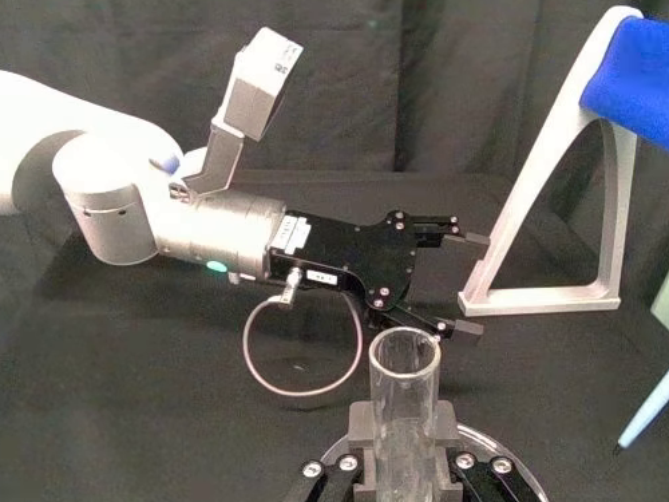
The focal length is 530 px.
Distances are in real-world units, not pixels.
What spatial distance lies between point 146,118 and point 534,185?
576 mm

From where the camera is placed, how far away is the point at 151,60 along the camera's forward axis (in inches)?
29.04

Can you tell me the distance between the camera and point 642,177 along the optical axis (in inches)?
31.97

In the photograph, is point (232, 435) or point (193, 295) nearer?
point (232, 435)

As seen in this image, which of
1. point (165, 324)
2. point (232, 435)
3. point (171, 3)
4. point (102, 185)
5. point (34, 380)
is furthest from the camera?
point (171, 3)

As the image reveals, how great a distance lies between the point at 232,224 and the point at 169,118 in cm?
49.0

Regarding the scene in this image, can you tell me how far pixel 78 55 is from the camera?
73.3 centimetres

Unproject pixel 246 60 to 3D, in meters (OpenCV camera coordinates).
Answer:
(-0.042, -0.092, 0.257)

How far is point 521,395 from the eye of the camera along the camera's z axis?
428 millimetres

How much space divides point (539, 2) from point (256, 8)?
1.270 ft

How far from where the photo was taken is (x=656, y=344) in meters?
0.484

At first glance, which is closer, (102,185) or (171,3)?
(102,185)

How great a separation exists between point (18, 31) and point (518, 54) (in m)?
0.688

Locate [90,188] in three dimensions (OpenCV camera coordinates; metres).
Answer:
(-0.157, -0.041, 0.347)

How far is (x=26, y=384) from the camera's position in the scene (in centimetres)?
40.9

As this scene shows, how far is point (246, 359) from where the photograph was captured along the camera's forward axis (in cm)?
43.6

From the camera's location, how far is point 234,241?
35.8 cm

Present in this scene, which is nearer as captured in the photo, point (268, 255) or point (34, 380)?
point (268, 255)

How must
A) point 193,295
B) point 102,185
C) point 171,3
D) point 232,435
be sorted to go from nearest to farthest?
point 102,185
point 232,435
point 193,295
point 171,3

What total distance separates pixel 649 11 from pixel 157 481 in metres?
0.816

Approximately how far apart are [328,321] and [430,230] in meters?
0.149

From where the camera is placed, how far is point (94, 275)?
0.537 meters

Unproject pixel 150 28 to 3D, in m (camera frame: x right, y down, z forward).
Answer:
(-0.247, -0.299, 0.715)
